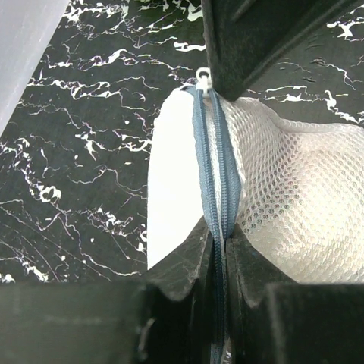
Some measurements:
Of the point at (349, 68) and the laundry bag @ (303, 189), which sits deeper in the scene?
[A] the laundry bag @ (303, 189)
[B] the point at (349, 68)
[B] the point at (349, 68)
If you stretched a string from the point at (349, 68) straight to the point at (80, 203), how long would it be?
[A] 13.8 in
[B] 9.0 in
[A] 13.8 in
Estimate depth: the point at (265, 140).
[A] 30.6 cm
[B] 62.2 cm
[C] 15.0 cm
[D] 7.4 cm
[C] 15.0 cm
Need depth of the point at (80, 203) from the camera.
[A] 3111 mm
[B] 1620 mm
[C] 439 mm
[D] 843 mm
[C] 439 mm
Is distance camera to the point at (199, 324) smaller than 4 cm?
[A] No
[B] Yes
[A] No
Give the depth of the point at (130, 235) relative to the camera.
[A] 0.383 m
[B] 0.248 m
[A] 0.383 m
